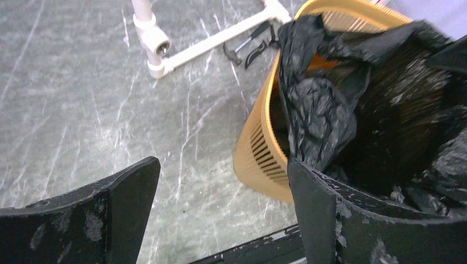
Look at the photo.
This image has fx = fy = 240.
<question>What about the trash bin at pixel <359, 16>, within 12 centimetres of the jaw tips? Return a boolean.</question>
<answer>False</answer>
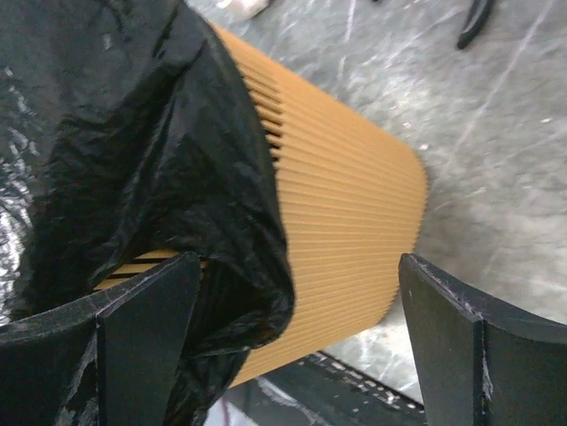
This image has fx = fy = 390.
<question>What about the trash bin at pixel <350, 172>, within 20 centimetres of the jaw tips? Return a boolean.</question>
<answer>True</answer>
